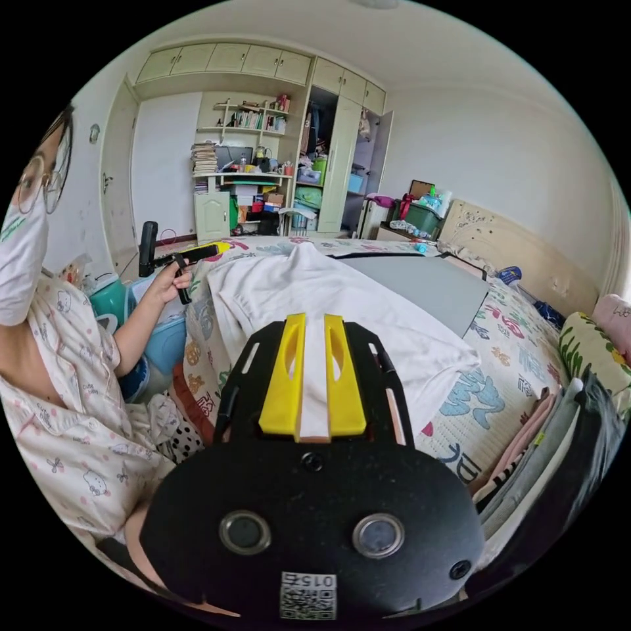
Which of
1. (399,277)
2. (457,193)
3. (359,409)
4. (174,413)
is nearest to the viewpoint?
(359,409)

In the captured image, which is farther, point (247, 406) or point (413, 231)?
point (413, 231)

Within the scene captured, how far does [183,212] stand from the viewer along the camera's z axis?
220.1cm

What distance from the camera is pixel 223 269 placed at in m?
0.48

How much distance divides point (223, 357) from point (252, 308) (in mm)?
119

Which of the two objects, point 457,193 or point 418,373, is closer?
point 418,373

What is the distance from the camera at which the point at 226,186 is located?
6.650ft

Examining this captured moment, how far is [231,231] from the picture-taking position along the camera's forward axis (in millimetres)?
2465

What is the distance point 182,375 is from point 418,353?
0.67 meters

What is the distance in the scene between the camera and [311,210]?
272.9cm

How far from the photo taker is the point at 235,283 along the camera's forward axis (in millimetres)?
422

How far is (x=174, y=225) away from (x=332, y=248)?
9.661ft

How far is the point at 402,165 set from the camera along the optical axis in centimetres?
212.7

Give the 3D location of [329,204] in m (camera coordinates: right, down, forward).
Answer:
(0.234, -1.899, 2.716)

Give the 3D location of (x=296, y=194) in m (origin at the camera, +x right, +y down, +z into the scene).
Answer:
(-0.287, -1.926, 2.477)

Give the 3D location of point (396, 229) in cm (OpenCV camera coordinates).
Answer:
(103.5, -115.2, 207.6)

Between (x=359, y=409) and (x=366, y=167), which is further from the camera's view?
(x=366, y=167)

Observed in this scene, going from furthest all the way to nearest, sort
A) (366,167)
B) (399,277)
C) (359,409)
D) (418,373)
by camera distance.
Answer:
(366,167) > (399,277) > (418,373) > (359,409)

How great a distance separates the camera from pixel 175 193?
6.355 ft

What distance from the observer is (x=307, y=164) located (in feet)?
7.42

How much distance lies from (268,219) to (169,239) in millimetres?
1703

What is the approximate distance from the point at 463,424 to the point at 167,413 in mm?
744

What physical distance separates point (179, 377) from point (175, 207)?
302.7 centimetres
